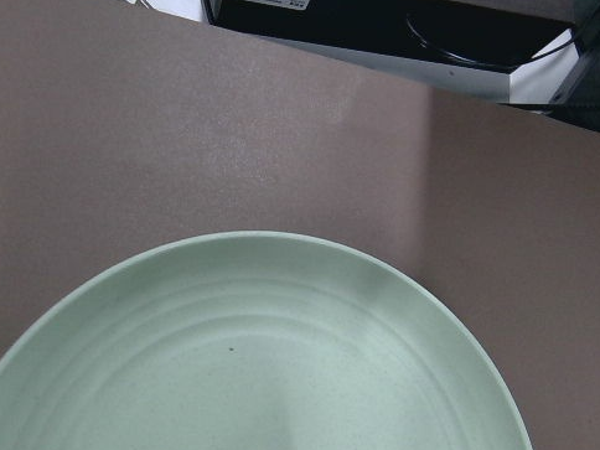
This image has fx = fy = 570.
Query: If I'm looking through this camera, how far away is the spot at (201, 148)?
[A] 134 millimetres [B] 504 millimetres [C] 260 millimetres [D] 69 millimetres
Result: C
Query: If I'm looking through this camera, how far away is the spot at (0, 351)?
[A] 321 millimetres [B] 471 millimetres [C] 219 millimetres
Result: C
Query: If I'm looking through this camera, how far away is the spot at (17, 37)?
[A] 248 millimetres [B] 594 millimetres [C] 161 millimetres [D] 384 millimetres
Result: A
Query: If I'm looking through this camera, how far away is the spot at (404, 251)?
[A] 136 millimetres [B] 277 millimetres [C] 563 millimetres [D] 67 millimetres
Result: B
Query: If I'm looking through this camera, how far away is the spot at (419, 279)?
[A] 275 millimetres [B] 559 millimetres [C] 67 millimetres [D] 135 millimetres
Result: A
